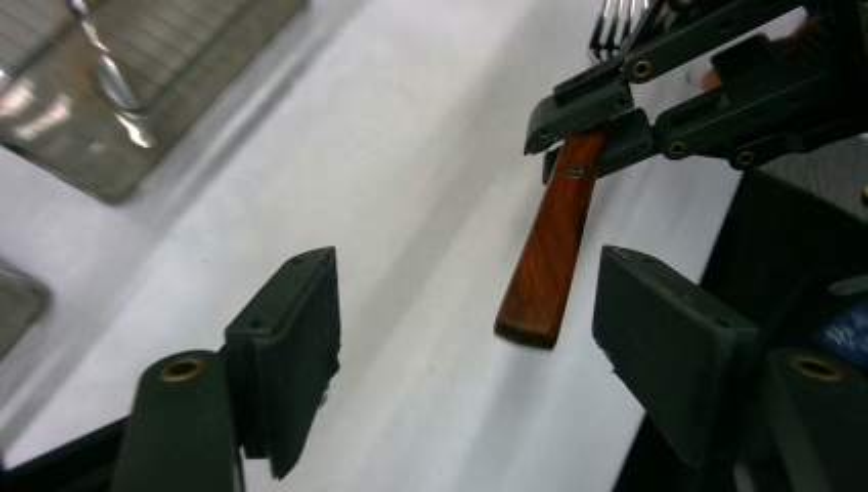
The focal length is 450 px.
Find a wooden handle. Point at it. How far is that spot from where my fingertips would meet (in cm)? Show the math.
Where the fingertips would meet: pixel (471, 276), depth: about 11.4 cm
Wooden handle: pixel (537, 292), depth: about 12.0 cm
Forward = object depth - fingertip depth = 12.0 - 11.4 = 0.6 cm
Right of the fingertips: about 1.8 cm
Down from the fingertips: about 0.5 cm
Straight-line distance = sqrt(forward^2 + right^2 + down^2) = sqrt(0.6^2 + 1.8^2 + 0.5^2) = 2.0 cm
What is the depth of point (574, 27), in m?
0.248
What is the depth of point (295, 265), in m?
0.091
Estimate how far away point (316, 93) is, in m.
0.225
